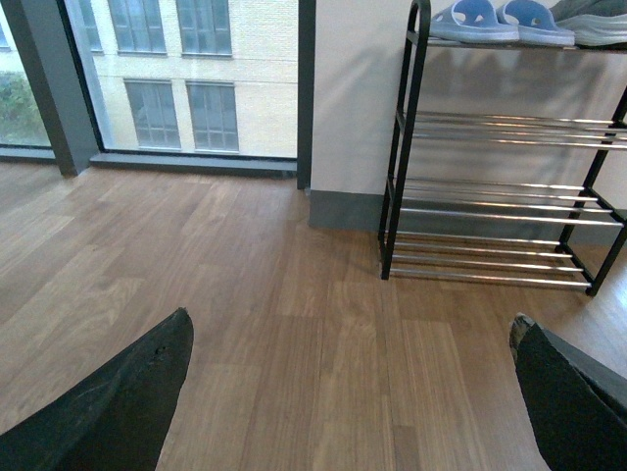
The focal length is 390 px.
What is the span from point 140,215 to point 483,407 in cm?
104.4

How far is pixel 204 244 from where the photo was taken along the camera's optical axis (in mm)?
1053

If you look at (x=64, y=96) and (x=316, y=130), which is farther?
(x=64, y=96)

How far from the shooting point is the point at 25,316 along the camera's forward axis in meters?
0.810

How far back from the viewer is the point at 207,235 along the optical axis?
43.27 inches

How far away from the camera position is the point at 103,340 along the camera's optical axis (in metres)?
0.756

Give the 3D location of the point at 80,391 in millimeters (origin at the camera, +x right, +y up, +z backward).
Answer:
(-42, -27, -69)

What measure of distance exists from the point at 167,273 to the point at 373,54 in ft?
2.383

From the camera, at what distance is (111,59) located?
150.3 centimetres

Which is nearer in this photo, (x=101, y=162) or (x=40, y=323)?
(x=40, y=323)

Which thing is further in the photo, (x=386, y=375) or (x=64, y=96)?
(x=64, y=96)

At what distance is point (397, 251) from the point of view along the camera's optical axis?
1047mm

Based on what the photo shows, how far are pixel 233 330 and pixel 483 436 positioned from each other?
18.75 inches

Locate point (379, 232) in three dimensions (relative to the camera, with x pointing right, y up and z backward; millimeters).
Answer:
(187, 25, -1103)

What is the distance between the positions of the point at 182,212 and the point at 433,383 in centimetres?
88.2

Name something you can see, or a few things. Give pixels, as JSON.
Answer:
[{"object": "shoe rack", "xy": [490, 210]}, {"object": "grey shoe", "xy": [600, 9]}]

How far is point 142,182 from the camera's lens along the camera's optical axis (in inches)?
55.75

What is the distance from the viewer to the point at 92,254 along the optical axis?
101.0cm
